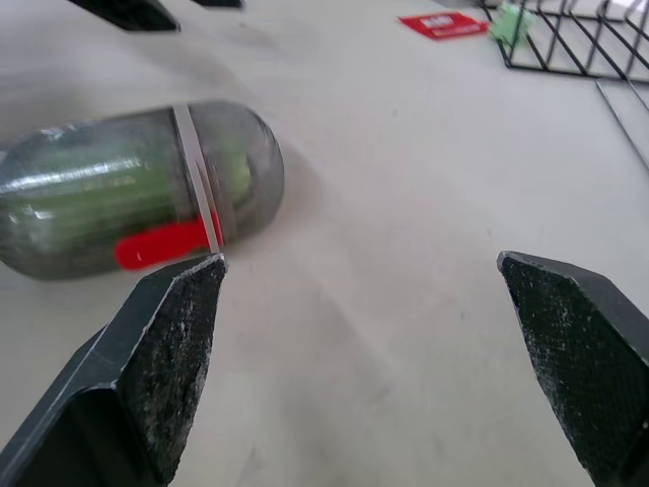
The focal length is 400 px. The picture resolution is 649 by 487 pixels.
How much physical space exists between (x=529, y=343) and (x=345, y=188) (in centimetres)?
15.2

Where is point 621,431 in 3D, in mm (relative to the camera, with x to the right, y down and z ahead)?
(45, 29, 60)

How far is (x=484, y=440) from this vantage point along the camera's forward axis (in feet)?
0.409

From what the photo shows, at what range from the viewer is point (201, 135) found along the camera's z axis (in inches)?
6.54

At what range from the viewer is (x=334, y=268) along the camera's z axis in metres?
0.180

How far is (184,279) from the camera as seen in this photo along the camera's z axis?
7.6cm

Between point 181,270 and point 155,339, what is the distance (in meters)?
0.019

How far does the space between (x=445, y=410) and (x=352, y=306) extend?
5.3cm

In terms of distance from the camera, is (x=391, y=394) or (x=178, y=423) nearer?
(x=178, y=423)

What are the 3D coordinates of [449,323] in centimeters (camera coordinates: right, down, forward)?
(5.0, 3.3, 16.3)

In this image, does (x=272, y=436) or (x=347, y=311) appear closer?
(x=272, y=436)

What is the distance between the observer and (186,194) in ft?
0.516

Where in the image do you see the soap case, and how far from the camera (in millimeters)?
[131,218], 153 millimeters

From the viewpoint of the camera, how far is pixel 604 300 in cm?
6.7

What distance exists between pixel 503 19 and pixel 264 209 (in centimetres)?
35.6

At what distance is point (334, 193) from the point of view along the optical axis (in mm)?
222

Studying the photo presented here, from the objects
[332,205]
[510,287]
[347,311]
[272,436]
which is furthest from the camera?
[332,205]

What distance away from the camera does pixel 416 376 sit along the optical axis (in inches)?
5.69
